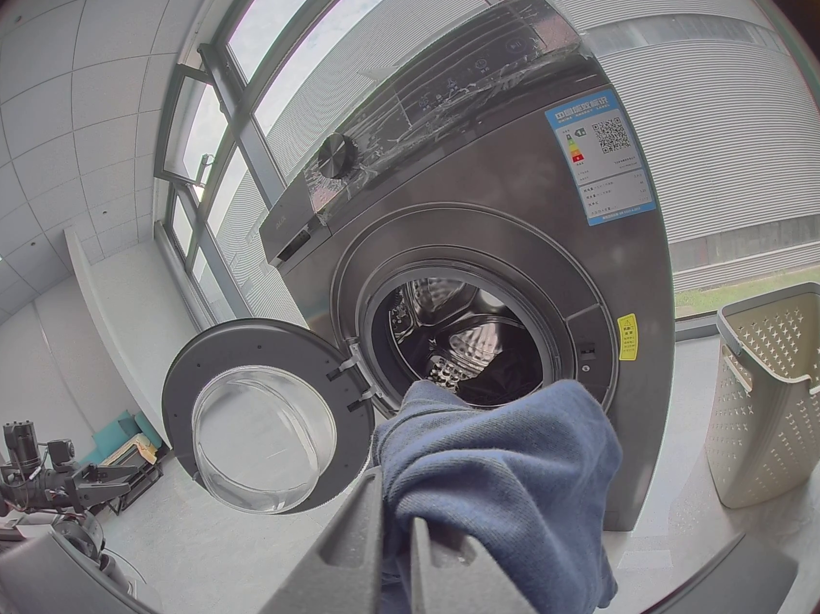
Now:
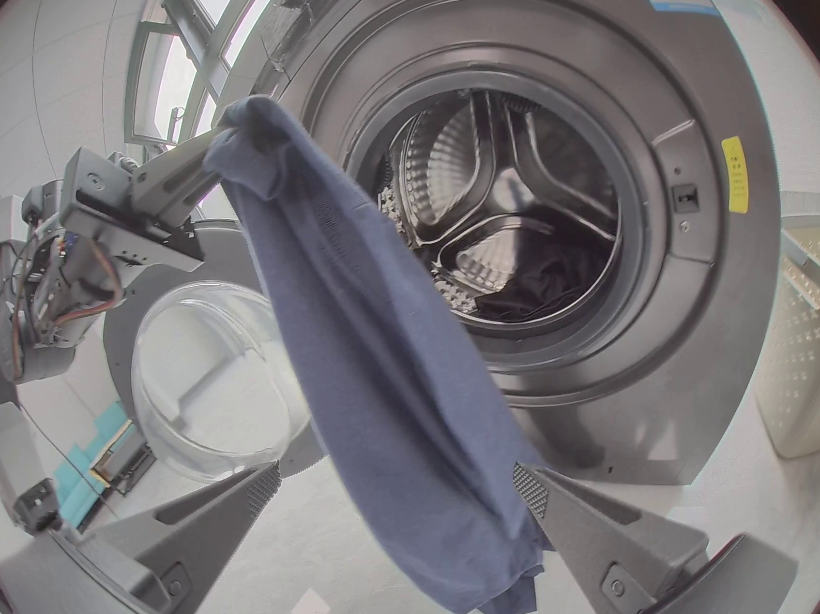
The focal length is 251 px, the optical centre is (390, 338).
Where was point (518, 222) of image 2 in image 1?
[496, 319]
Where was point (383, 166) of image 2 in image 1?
[395, 293]
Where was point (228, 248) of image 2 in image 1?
[279, 344]
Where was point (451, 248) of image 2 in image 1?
[445, 332]
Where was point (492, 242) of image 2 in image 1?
[477, 330]
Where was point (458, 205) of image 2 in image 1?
[451, 300]
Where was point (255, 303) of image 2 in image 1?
[297, 384]
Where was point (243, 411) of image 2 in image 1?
[277, 459]
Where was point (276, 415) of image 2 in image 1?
[303, 463]
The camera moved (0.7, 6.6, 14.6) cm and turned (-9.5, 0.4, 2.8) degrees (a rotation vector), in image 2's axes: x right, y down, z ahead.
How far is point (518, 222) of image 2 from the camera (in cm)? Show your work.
Match in image 1: (496, 319)
Lens distortion: too large to triangulate
Depth ≈ 42.9 cm
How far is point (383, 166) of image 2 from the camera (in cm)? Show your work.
Match in image 1: (395, 293)
Lens distortion: too large to triangulate
Depth ≈ 26.3 cm
